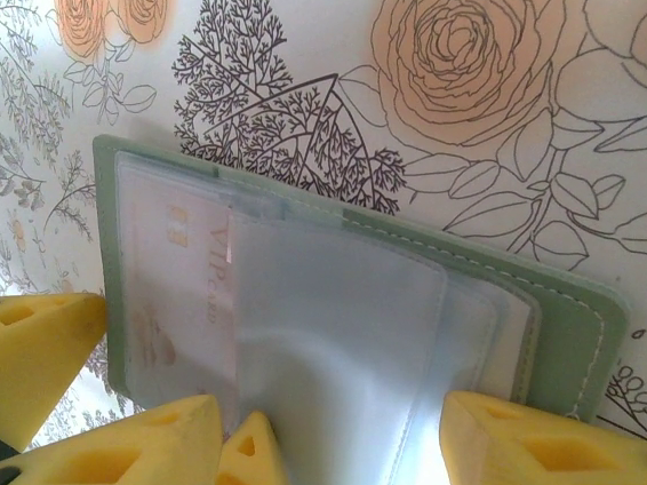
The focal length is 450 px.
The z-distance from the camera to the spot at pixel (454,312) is 9.0 centimeters.
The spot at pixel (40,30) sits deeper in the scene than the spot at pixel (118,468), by 11.1 centimeters.
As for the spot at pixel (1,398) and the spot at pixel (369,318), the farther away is the spot at pixel (1,398).
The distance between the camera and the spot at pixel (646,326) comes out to 7.2 centimeters.
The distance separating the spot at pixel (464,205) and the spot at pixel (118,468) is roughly 7.7 centimeters.
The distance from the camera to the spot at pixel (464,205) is 8.8 centimeters.
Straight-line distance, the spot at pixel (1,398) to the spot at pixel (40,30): 14.5 centimeters.
